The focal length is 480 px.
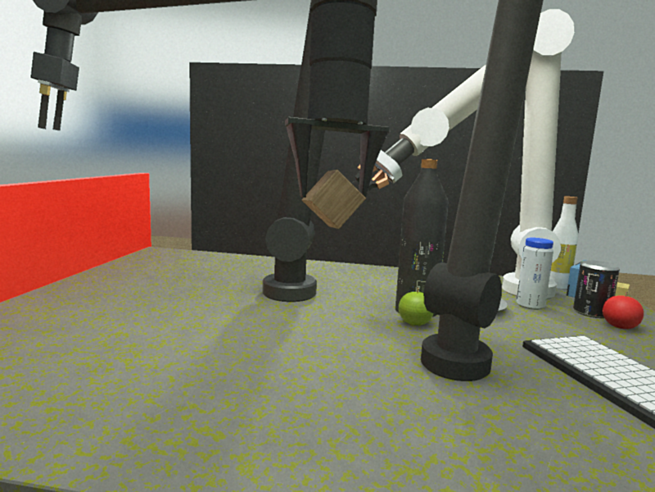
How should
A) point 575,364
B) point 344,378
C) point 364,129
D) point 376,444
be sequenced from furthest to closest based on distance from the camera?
1. point 575,364
2. point 344,378
3. point 376,444
4. point 364,129

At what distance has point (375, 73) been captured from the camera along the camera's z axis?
158.3cm

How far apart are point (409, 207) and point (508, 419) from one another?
441 millimetres

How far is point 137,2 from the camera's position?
3.180 ft

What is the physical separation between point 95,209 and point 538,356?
105.4 centimetres

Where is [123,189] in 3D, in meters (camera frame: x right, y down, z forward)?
(-0.561, -0.154, 1.306)

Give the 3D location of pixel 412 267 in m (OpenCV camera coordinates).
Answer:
(0.167, 0.043, 0.936)

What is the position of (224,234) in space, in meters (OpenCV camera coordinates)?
(-0.385, -0.041, 1.780)

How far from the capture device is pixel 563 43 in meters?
1.006

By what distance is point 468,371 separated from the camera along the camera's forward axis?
689 mm

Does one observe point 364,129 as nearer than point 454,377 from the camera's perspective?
Yes

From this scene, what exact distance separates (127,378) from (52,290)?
477 millimetres

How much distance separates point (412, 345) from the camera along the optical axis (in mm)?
815

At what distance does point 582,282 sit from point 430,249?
0.360 metres

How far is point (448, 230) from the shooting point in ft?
5.395

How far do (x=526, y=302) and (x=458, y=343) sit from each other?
408mm

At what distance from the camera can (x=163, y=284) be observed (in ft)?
3.591

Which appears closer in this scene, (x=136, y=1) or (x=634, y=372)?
(x=634, y=372)

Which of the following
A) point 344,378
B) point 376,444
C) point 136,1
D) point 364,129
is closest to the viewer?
point 364,129

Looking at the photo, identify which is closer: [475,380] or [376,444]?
[376,444]

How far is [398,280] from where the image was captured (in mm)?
974

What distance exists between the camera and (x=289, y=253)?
3.267 ft

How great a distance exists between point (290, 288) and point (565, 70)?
1.152 metres
